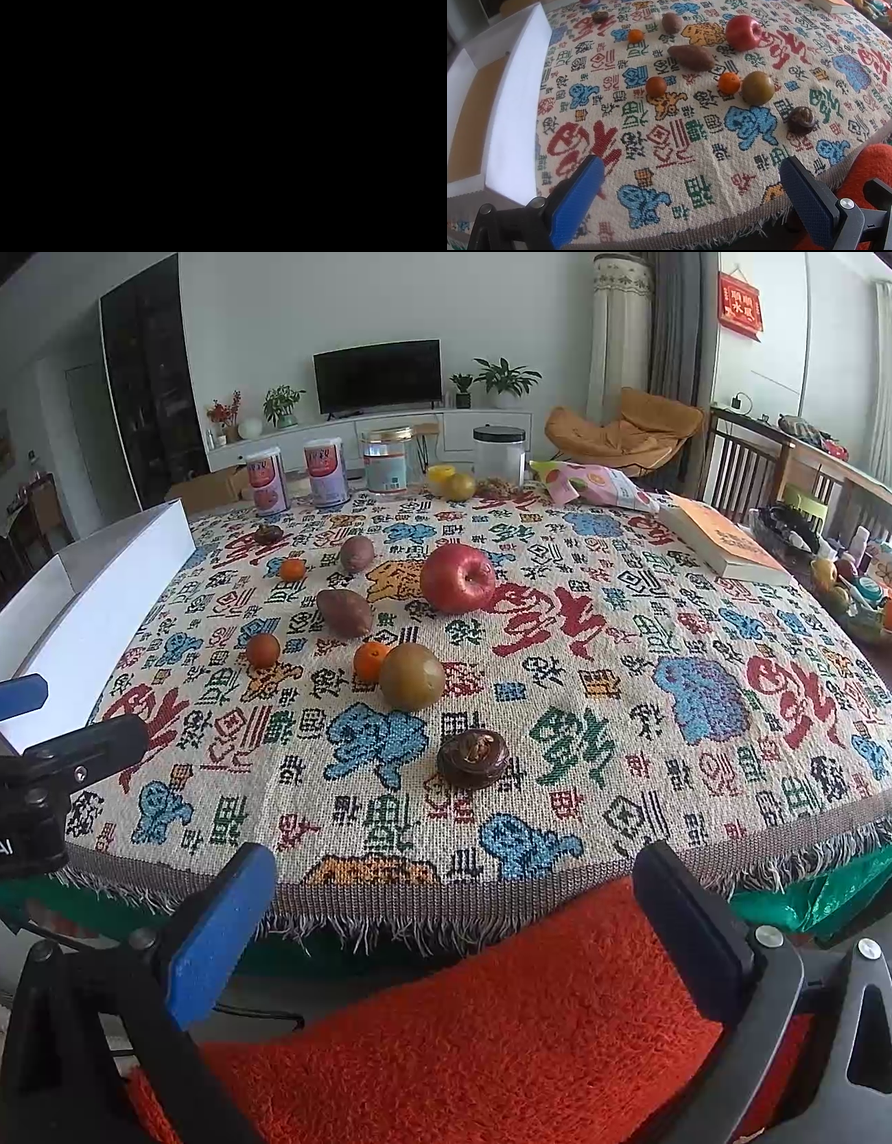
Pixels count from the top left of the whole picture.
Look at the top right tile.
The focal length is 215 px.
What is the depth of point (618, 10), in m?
0.535
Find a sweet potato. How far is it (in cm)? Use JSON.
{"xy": [690, 57], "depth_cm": 34.1}
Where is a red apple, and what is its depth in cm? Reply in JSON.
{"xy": [743, 32], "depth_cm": 35.2}
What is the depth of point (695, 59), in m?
0.338
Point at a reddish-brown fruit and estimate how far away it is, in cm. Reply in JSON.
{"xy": [655, 86], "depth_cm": 31.4}
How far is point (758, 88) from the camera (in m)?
0.291
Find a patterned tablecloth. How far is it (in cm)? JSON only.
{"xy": [693, 144], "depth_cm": 27.3}
